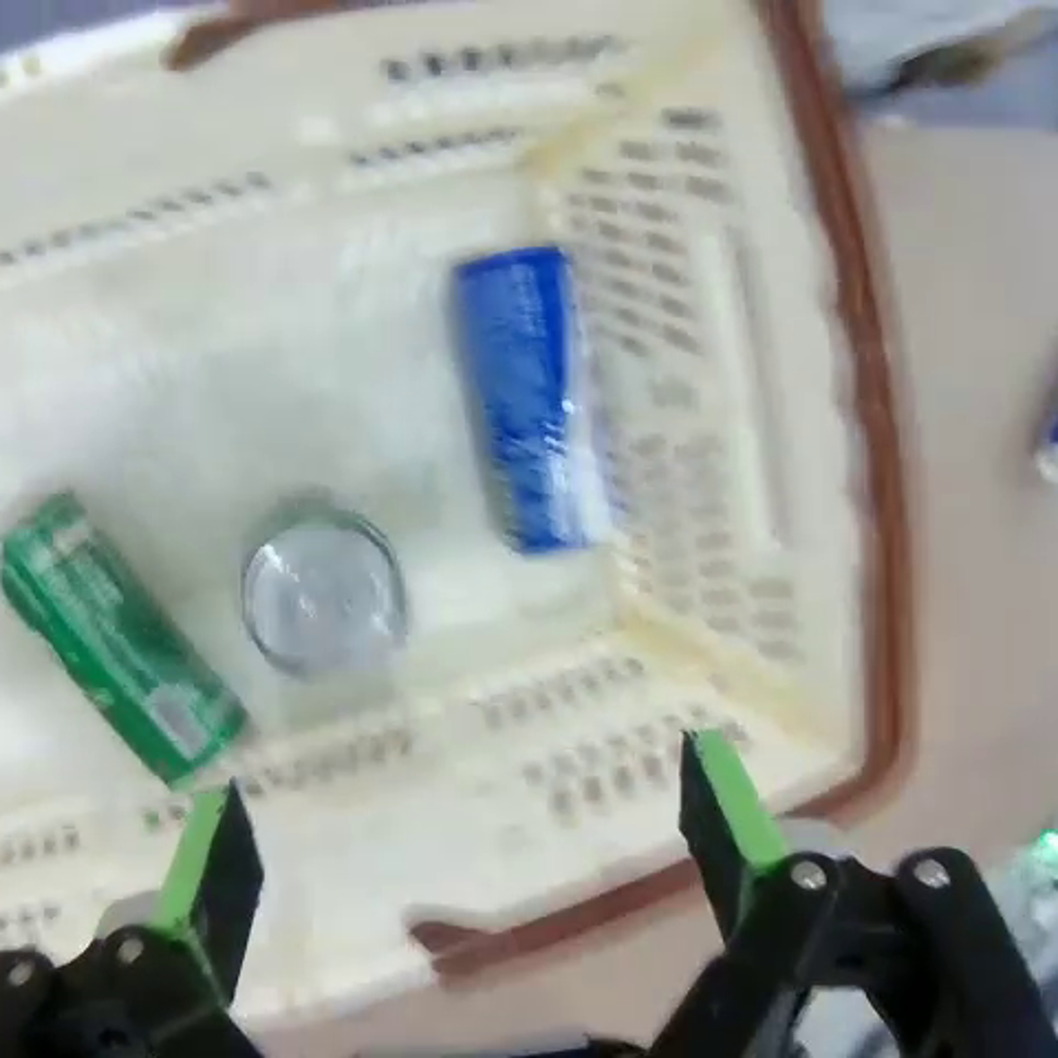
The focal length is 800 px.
In a left-right mirrored copy of the photo, which side of the green can at pixel column 67, row 578 is the blue can at pixel column 521, row 336 on, right or left?

left

Horizontally in the camera view, the space between the green can at pixel column 67, row 578 and the blue can at pixel column 521, row 336 lies on which side of the blue can at pixel column 521, row 336, left or right?

left

